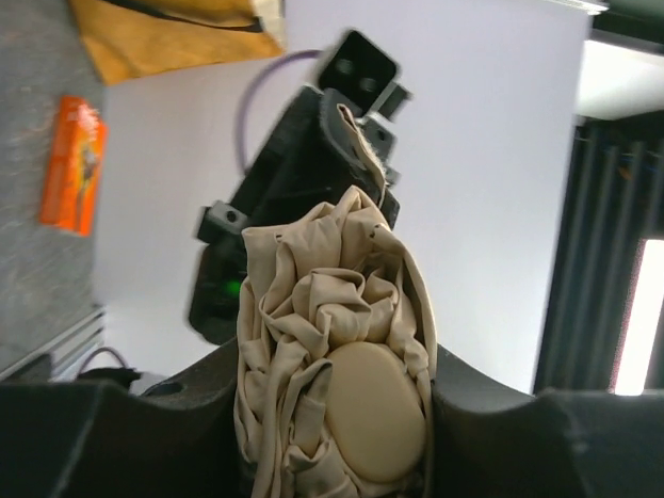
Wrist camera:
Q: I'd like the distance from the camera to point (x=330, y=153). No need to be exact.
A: approximately 8 inches
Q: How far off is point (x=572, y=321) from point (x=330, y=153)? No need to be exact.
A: approximately 98 inches
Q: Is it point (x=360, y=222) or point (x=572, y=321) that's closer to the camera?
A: point (x=360, y=222)
